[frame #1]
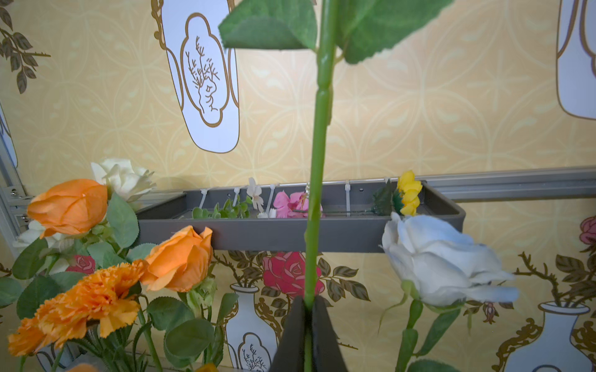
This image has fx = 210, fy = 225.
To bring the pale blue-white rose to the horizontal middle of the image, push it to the left.
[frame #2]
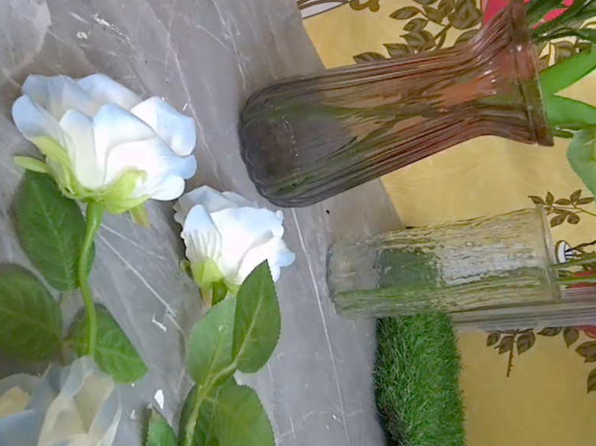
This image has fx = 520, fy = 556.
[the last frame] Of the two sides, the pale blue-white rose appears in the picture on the left.
